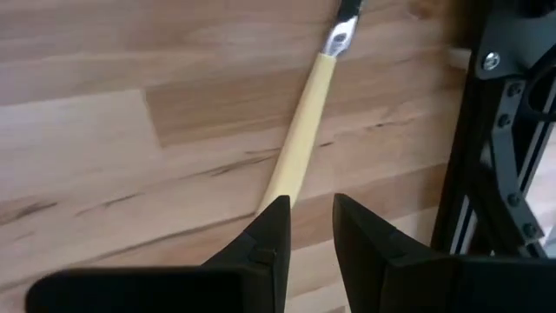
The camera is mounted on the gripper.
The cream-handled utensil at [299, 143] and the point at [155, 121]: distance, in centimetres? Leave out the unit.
7.7
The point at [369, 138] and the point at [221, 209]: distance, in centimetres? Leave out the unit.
10.5
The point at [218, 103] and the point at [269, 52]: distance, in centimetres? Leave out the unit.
3.7
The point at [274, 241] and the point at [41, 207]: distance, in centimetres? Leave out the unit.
14.2
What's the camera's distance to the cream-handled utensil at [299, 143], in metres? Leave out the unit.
0.163
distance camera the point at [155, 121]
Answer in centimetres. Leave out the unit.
14.0
